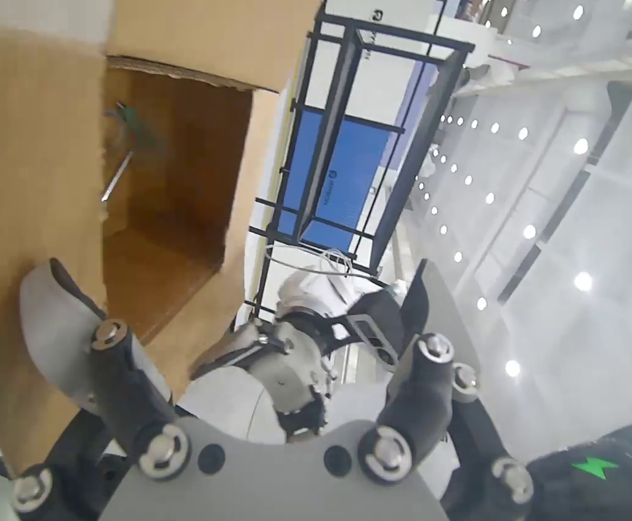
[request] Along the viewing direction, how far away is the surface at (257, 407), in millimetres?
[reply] 556 millimetres
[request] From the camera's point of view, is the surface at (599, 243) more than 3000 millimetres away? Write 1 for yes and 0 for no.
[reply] 1
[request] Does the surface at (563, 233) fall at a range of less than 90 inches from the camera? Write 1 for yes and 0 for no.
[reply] 0
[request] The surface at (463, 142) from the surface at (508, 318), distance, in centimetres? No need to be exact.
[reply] 327 centimetres
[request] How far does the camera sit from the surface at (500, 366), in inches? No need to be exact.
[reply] 176 inches
